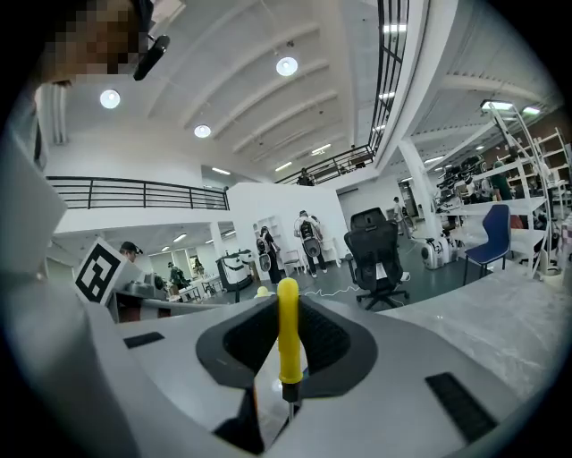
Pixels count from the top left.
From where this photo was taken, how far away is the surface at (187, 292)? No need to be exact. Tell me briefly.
Looking through the camera, the surface at (187, 292) is about 306 cm away.
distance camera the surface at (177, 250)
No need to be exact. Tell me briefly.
The range from the camera to the surface at (177, 250) is 601 cm.
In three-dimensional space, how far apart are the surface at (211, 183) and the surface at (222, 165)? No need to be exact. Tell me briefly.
The distance separating the surface at (211, 183) and the surface at (222, 165) is roughly 100 cm.
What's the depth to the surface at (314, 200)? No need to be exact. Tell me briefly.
The estimated depth of the surface at (314, 200) from the camera is 380 cm.
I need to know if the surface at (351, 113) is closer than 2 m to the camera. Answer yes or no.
No
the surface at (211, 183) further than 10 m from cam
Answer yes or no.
No
